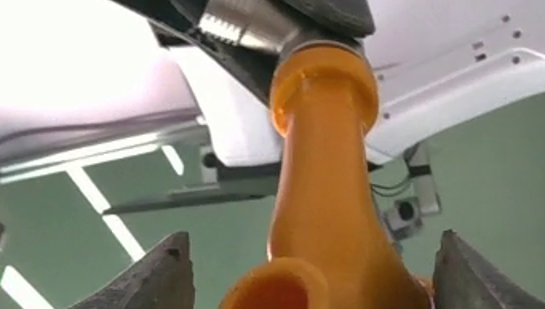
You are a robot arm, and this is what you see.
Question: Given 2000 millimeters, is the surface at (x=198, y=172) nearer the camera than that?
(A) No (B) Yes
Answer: B

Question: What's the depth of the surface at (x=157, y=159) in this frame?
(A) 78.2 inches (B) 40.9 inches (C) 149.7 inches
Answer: B

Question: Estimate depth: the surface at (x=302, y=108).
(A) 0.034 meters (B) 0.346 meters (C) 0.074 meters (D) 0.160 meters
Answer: D

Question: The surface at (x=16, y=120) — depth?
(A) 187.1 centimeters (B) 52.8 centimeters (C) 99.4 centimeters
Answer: C

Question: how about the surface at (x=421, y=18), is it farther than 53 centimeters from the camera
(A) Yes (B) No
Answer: A

